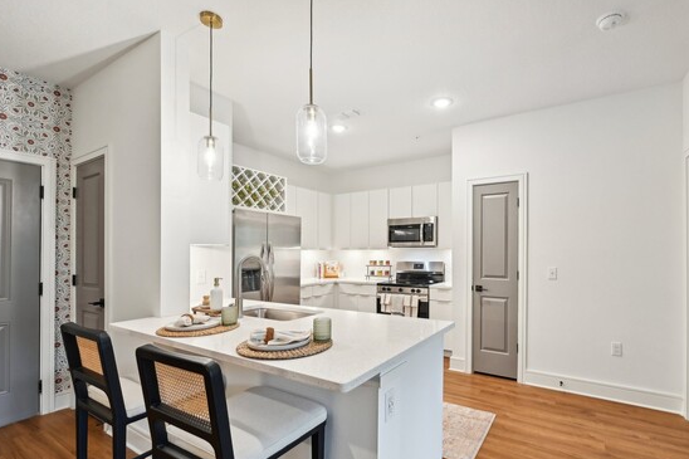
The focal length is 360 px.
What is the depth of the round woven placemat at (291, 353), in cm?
144.4
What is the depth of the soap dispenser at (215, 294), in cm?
229.7
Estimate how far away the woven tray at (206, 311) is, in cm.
230.9
